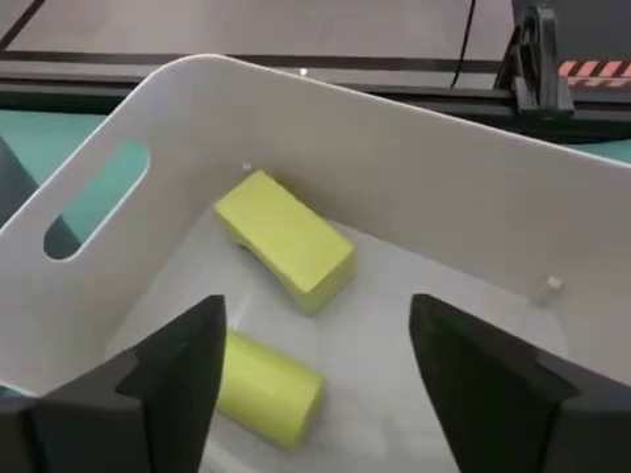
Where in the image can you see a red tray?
Not in the image.
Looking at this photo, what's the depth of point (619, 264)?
138 millimetres.
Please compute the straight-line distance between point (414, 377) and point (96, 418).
149 millimetres.
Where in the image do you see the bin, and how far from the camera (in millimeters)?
(247, 118), 179 millimetres
